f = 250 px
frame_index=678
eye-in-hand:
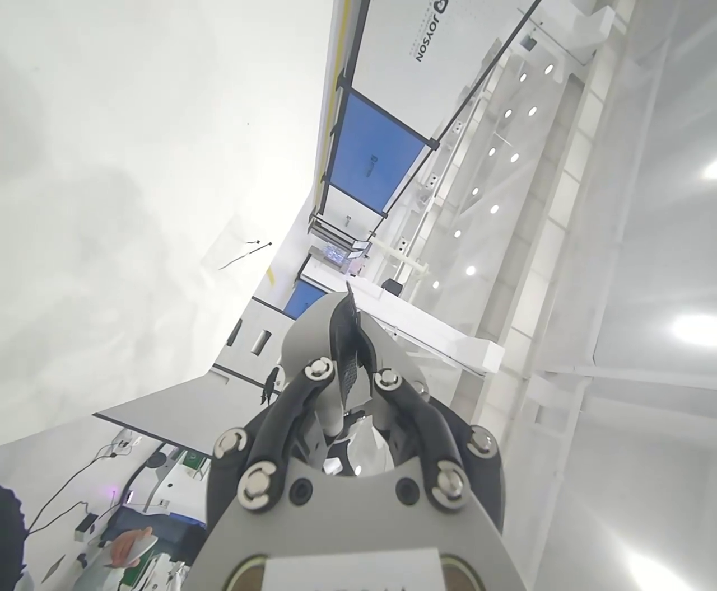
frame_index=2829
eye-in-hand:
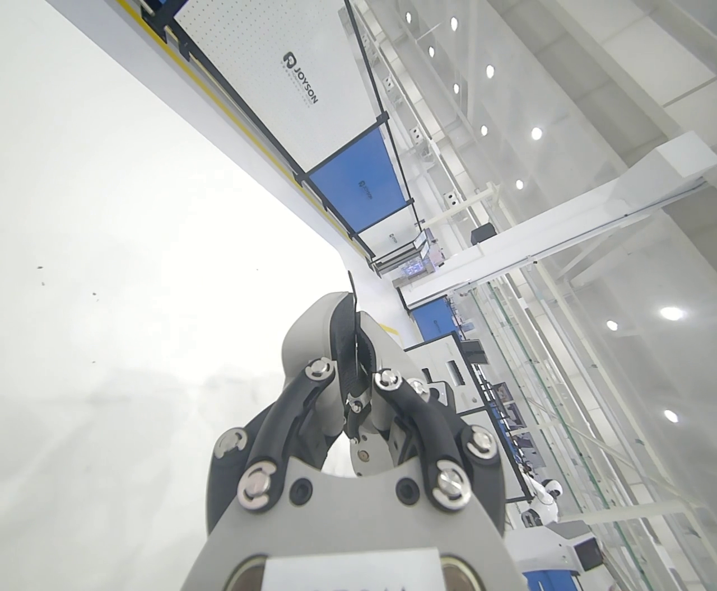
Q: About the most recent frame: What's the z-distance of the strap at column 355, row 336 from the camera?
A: 12 cm
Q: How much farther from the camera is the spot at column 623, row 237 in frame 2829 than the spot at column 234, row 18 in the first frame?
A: 277 cm
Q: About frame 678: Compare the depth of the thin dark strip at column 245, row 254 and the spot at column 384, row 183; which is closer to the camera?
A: the thin dark strip at column 245, row 254
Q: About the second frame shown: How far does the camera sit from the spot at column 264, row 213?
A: 45 cm
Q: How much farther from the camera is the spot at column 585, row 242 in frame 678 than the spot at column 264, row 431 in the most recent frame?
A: 319 cm
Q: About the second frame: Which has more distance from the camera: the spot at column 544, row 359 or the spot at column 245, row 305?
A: the spot at column 544, row 359
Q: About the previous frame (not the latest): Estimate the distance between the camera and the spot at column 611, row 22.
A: 327 cm
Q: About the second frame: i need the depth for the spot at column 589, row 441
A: 409 cm
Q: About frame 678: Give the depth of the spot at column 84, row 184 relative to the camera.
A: 16 cm
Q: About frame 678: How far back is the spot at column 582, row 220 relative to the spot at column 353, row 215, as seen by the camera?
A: 62 cm
